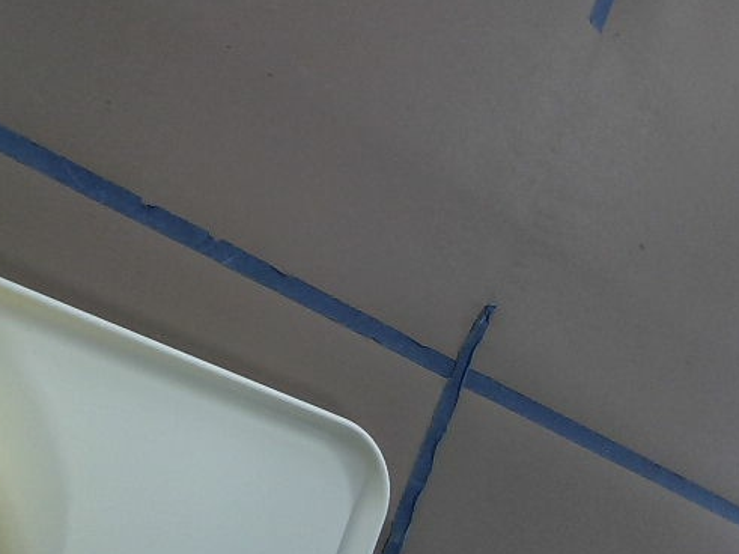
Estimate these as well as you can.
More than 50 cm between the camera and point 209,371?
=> No.
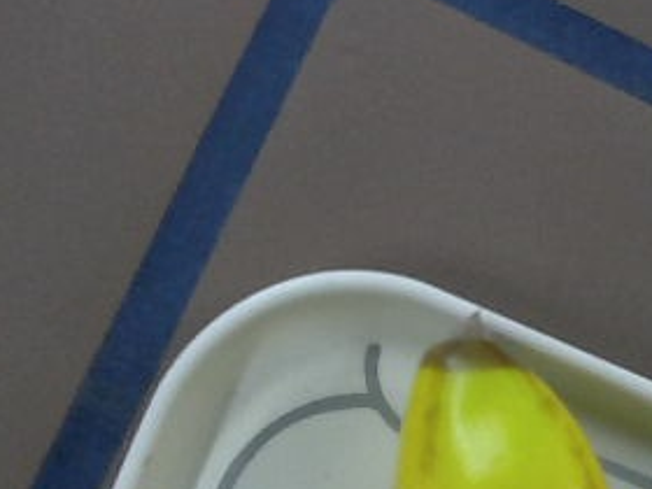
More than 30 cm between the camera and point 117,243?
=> No.
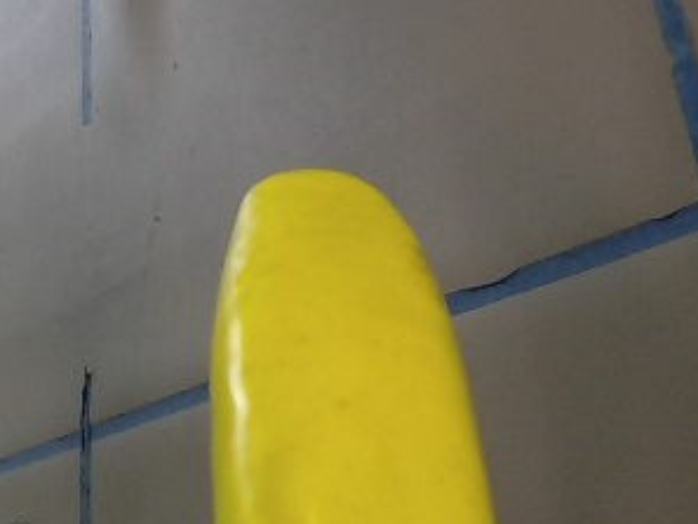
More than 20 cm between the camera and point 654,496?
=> Yes.
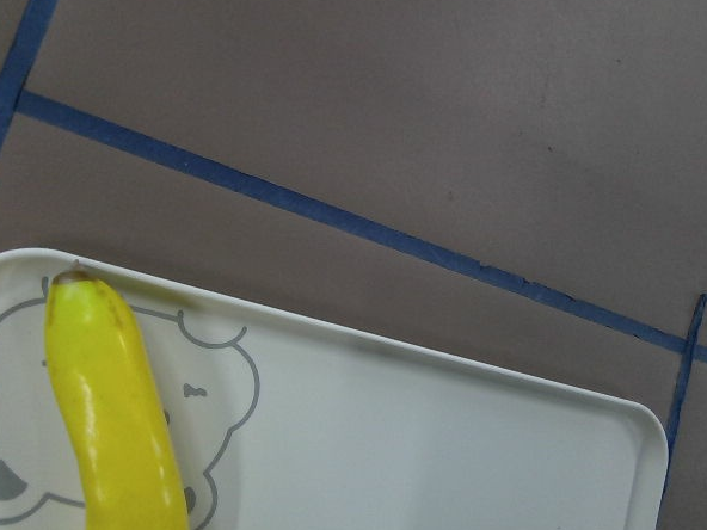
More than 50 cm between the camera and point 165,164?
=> No.
